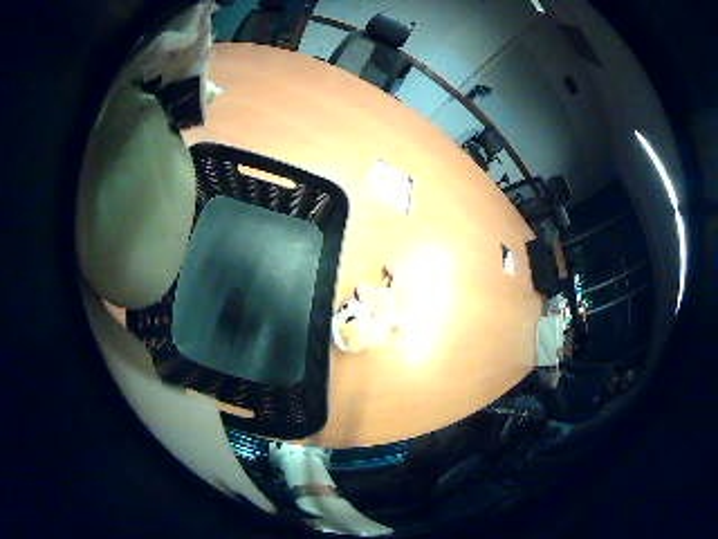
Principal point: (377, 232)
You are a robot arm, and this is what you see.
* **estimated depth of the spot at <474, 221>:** 72.3 cm
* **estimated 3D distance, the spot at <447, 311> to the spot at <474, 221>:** 46.7 cm
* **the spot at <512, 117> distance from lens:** 183.0 cm
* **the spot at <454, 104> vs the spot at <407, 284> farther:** The spot at <454, 104>
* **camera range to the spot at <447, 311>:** 44.3 cm
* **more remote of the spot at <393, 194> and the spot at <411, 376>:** The spot at <393, 194>
